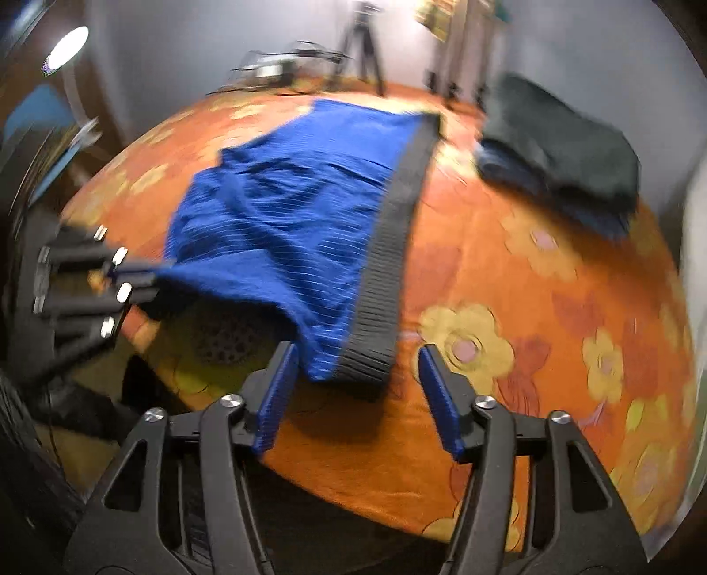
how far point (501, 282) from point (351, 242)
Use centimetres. roughly 12.5cm
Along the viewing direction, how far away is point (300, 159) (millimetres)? Roughly 270mm.
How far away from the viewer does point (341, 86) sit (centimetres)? Estimated at 47.3cm.
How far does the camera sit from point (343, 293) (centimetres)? Somewhere near 18.1cm.
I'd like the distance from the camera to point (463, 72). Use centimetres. Estimated at 40.6cm.
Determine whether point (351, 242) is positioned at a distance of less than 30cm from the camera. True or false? True.
